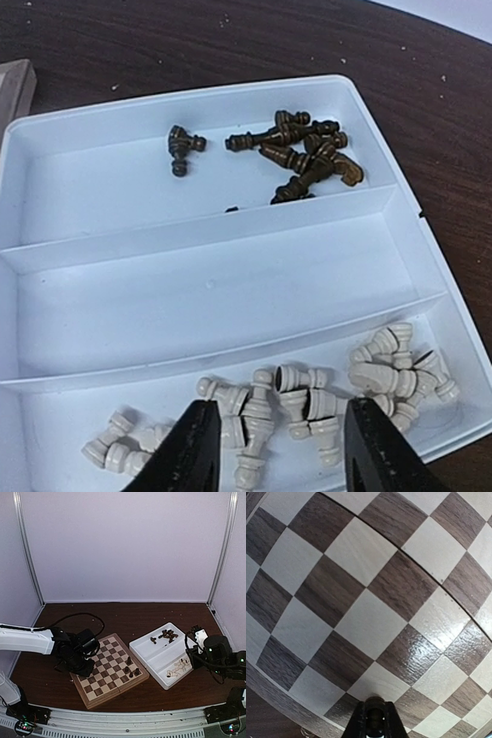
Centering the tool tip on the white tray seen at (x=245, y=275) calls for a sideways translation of 21 millimetres to the left.
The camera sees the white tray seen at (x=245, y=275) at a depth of 250 millimetres.
